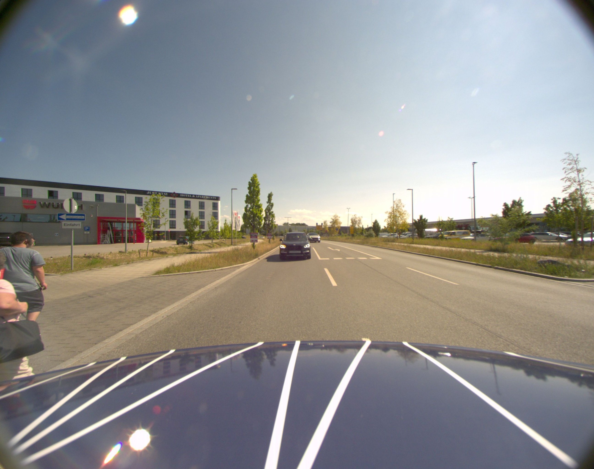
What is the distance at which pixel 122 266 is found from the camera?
1034cm

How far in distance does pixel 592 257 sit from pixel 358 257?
37.5 feet

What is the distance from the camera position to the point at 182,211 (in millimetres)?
64648

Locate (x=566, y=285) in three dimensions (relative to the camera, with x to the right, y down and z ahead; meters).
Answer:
(8.47, 1.54, 6.58)

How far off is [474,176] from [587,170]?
1594 cm

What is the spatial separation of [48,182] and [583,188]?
86.2 metres

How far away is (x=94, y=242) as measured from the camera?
32265 mm

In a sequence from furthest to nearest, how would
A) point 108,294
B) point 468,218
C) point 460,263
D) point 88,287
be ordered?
point 468,218
point 460,263
point 88,287
point 108,294

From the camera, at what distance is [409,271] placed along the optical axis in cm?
894

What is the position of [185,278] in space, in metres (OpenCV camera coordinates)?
(-4.28, 1.59, 7.89)

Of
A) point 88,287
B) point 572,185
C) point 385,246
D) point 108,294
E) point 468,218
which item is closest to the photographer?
point 108,294

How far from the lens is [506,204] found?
22206mm

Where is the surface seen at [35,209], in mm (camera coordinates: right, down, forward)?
(-36863, -3862, 29322)

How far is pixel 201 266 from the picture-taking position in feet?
30.8

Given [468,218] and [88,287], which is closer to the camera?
[88,287]

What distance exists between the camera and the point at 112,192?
56.0 m

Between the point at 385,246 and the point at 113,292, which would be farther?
the point at 385,246

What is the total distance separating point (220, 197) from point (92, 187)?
31.6 meters

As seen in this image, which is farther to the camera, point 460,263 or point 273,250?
point 273,250

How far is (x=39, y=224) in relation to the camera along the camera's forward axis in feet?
96.9

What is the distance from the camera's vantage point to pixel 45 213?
2980 centimetres

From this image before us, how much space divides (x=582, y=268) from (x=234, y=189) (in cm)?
2698

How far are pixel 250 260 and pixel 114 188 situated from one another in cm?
6594
